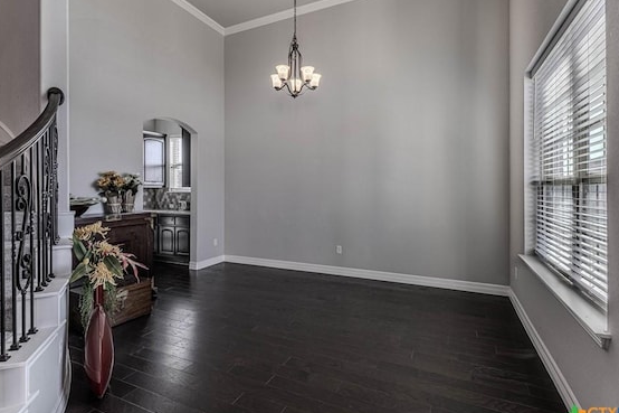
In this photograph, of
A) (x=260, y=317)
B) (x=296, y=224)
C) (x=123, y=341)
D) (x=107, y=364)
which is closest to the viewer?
(x=107, y=364)

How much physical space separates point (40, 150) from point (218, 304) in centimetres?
238

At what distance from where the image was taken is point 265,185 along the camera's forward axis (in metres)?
5.56

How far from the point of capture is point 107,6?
392 cm

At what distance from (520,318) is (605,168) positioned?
7.10 ft

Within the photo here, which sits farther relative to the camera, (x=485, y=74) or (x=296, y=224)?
(x=296, y=224)

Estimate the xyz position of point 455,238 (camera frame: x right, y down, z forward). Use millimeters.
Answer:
(1924, 424, 4348)

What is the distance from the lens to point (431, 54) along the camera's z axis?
173 inches

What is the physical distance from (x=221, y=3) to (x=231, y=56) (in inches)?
35.6

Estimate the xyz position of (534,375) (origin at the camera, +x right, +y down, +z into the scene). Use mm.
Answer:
(1627, 1218, 2414)

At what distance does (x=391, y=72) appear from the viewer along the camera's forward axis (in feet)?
15.1

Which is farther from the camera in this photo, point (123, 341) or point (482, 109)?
point (482, 109)

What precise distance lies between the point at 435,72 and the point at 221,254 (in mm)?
4494

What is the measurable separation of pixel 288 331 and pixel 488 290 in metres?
2.70

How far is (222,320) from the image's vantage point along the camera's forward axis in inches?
132

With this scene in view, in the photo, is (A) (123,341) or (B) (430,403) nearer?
(B) (430,403)

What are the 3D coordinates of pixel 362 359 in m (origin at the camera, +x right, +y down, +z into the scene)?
(0.42, 1.21, 2.63)

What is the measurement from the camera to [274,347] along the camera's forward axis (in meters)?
2.81

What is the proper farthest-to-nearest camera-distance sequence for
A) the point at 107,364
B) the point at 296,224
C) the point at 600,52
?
the point at 296,224 → the point at 107,364 → the point at 600,52

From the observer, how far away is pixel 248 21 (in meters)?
5.53

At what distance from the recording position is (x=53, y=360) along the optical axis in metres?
1.83

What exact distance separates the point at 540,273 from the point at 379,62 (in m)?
3.42

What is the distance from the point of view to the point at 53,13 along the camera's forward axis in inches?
91.1
